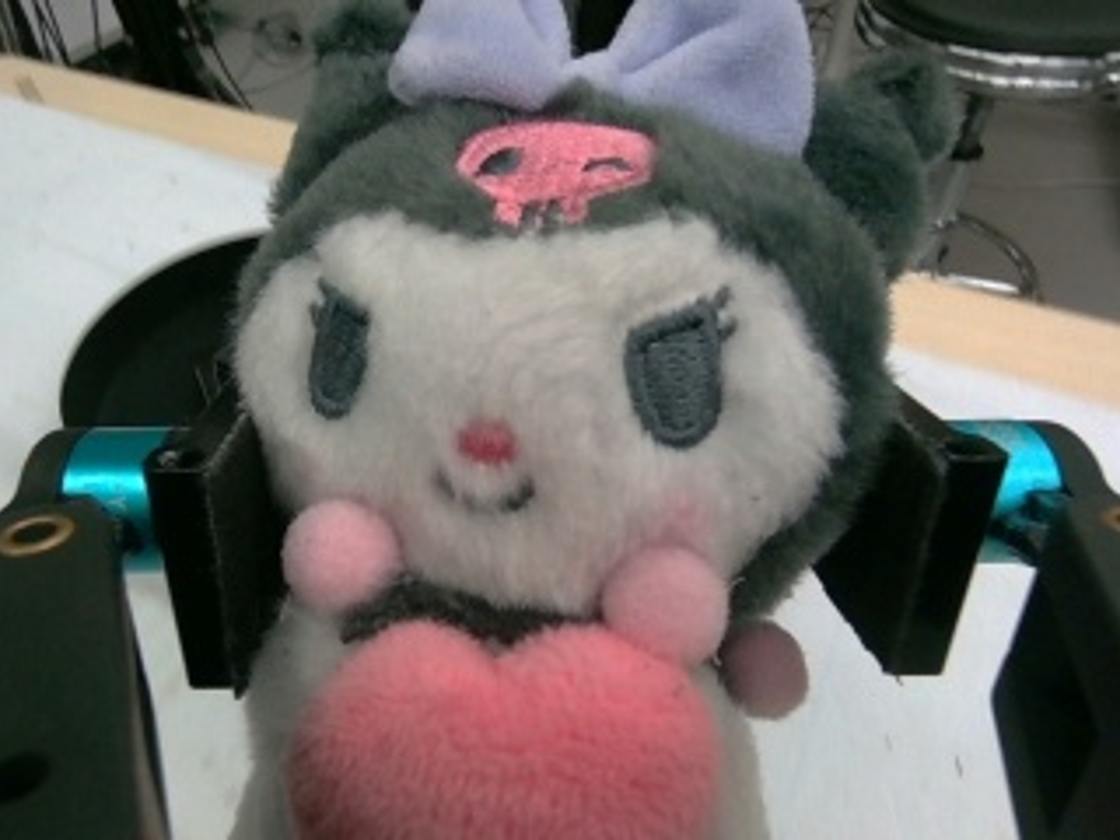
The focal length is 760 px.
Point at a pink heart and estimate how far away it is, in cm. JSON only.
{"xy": [547, 740], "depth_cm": 5.7}
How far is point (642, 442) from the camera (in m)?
0.068
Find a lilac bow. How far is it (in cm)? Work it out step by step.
Pixel: (708, 61)
Edge pixels: (390, 77), (810, 77)
Apparent size = 810 − 390 = 420 px
Real size ≈ 4.5 cm
Depth = focal length × real size ÷ apparent size = 760 × 4.5 ÷ 420 = 8.1 cm
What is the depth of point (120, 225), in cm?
43.3
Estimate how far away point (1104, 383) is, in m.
0.311
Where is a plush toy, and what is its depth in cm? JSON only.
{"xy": [558, 323], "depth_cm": 6.8}
